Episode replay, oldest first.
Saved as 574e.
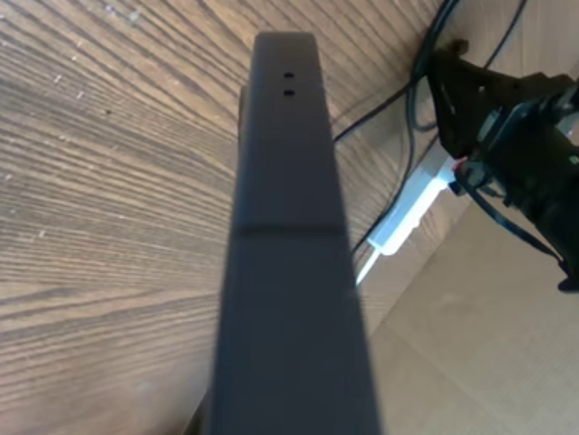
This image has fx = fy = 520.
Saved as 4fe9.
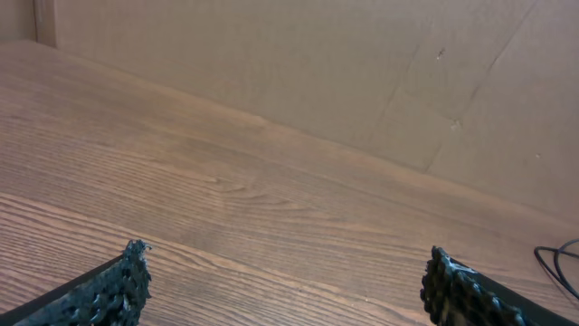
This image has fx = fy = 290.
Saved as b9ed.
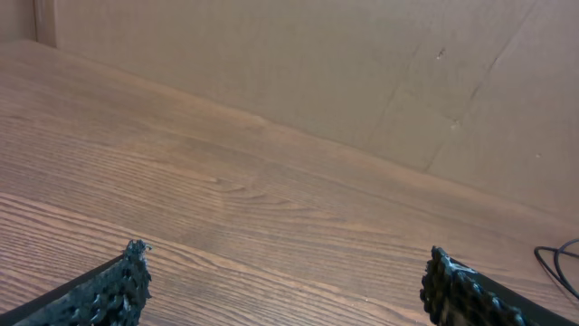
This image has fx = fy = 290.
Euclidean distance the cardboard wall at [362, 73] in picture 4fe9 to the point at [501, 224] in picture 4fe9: 386 mm.
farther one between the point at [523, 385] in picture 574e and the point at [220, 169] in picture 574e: The point at [523, 385] in picture 574e.
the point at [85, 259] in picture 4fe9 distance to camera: 249 mm.
